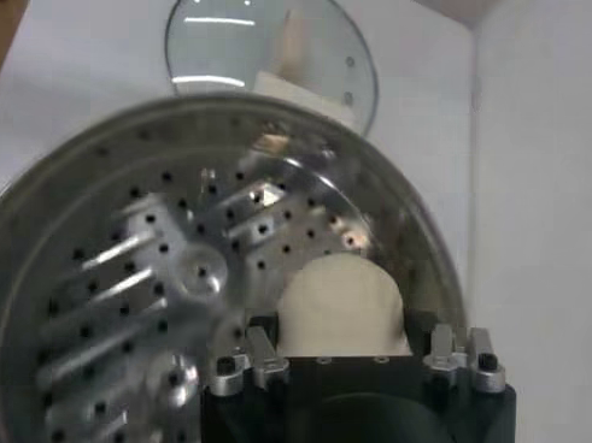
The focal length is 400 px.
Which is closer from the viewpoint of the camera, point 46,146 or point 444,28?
point 46,146

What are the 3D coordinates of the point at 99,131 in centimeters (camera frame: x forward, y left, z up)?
(24.3, 11.5, 5.3)

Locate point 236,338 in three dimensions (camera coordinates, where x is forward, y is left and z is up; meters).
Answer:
(0.296, 0.043, -0.087)

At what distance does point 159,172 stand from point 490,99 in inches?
21.04

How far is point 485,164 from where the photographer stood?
585 millimetres

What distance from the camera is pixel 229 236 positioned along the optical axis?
0.994 ft

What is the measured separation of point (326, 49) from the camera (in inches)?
22.76

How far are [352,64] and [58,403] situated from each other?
53.2cm

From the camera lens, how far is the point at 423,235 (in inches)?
11.77

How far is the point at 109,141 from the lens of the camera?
9.89 inches

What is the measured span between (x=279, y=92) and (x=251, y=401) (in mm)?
232

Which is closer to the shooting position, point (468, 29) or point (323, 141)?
point (323, 141)

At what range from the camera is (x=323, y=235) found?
1.044 feet

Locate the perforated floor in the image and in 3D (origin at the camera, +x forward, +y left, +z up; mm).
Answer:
[117, 254], at (281, 122, -23)

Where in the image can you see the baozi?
(338,307)

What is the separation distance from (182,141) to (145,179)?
3.8 centimetres

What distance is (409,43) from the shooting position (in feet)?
2.068

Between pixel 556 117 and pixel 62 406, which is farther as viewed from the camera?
pixel 556 117

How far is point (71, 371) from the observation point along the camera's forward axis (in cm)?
25.9
